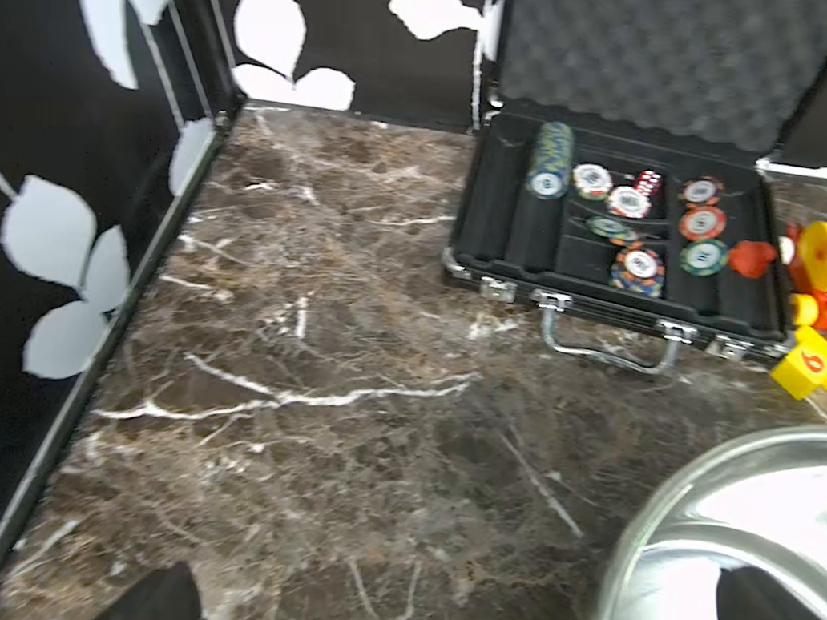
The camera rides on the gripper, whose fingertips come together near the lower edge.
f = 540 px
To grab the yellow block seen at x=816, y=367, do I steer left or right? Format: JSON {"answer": "right"}
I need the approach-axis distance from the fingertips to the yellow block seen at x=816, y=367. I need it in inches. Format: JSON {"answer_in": 11.6}
